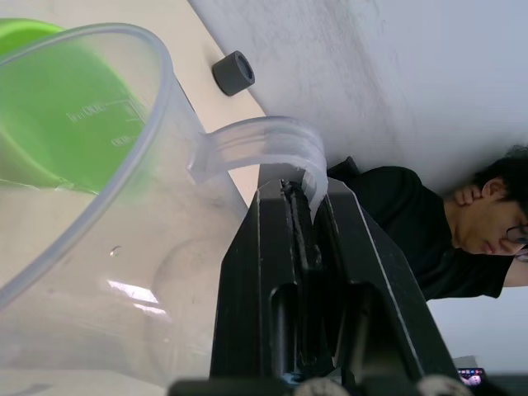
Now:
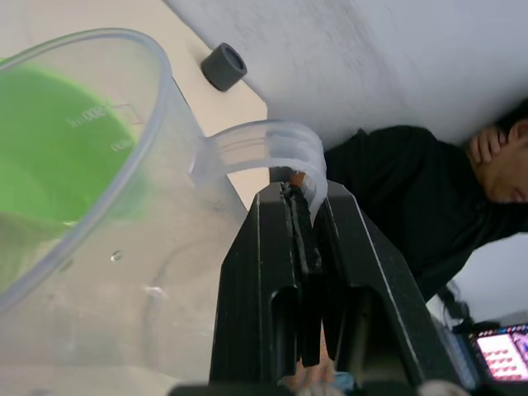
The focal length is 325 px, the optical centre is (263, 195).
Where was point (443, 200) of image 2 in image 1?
[415, 239]
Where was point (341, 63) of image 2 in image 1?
[343, 93]
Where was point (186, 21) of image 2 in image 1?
[206, 23]
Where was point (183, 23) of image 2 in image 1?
[203, 25]
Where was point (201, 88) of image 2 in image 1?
[209, 89]
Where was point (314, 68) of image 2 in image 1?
[318, 92]
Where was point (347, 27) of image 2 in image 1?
[355, 61]
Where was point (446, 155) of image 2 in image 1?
[425, 197]
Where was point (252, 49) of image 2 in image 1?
[262, 62]
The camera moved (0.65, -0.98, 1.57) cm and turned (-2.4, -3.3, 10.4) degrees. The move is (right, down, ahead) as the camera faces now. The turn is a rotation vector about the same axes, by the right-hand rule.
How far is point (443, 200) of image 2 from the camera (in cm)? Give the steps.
Match in image 1: (415, 239)
Lens distortion: small
Without the rotation = (415, 239) rotated by (2.4, 3.3, -10.4) degrees = (442, 196)
Shift in y = 196 - 200 = -4 px, too small to triangulate
Estimated depth ≈ 79.5 cm
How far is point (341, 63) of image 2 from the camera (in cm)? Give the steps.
Match in image 1: (343, 93)
Lens distortion: small
Without the rotation = (343, 93) rotated by (2.4, 3.3, -10.4) degrees = (343, 61)
Shift in x = 343 - 341 = 2 px, too small to triangulate
Estimated depth ≈ 61.1 cm
